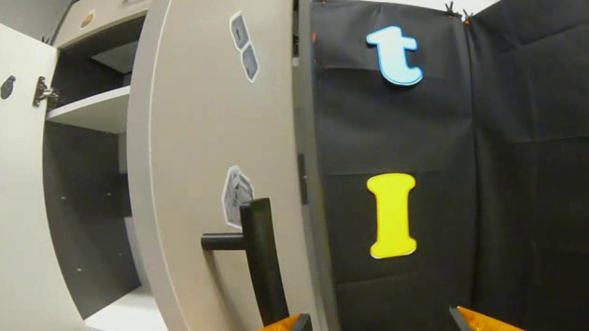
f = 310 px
The camera sees the surface at (336, 185) at a depth of 994 millimetres.
The surface at (373, 42) and the surface at (336, 185) are 642 millimetres apart.
Of the two, the surface at (129, 55) and the surface at (373, 42), the farther is the surface at (373, 42).
Between the surface at (308, 26) and the surface at (333, 106), the more distant from the lens is the surface at (333, 106).
